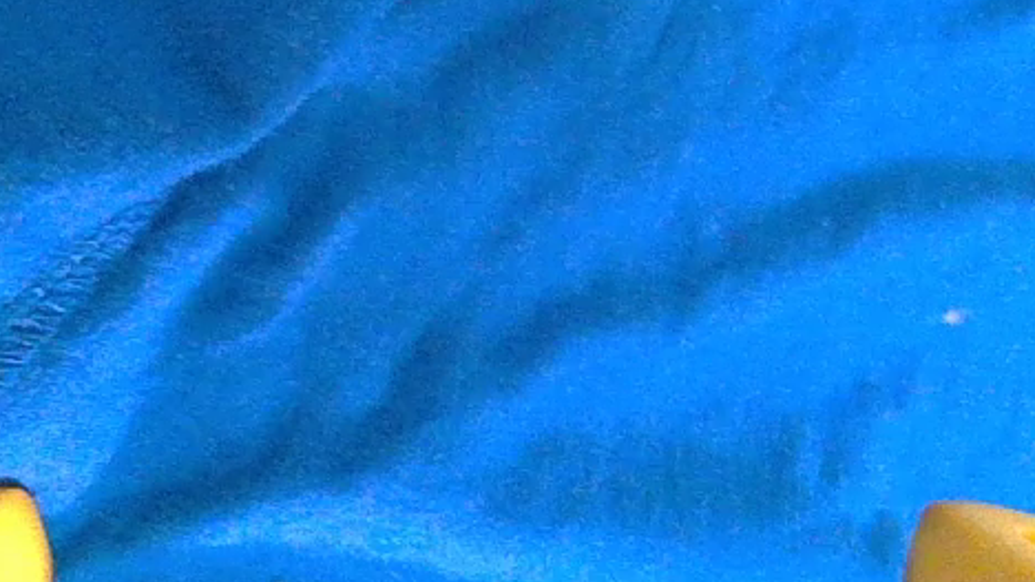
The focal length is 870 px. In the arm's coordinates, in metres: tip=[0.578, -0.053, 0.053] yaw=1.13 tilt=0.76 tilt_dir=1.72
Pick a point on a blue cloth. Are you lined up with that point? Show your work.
Blue cloth: at (485, 167)
Spot straight below the gripper: (329, 462)
Error right in the image ~ 0.030 m
Error up in the image ~ 0.040 m
Image right, in the arm's axes = (cos(yaw), sin(yaw)) = (cos(1.13), sin(1.13)) = (0.427, 0.904)
Image up, in the arm's axes = (-sin(yaw), cos(yaw)) = (-0.904, 0.427)
Move = error right * image right + error up * image up = 0.030 * (0.427, 0.904) + 0.040 * (-0.904, 0.427) = (-0.023, 0.044) m
Target = tip + move = (0.578, -0.053) + (-0.023, 0.044) = (0.555, -0.009) m
Distance to move = sqrt((-0.023)**2 + 0.044**2) = 0.050 m
Lined up (within 0.02 m)? 0.050 >= 0.02, so no
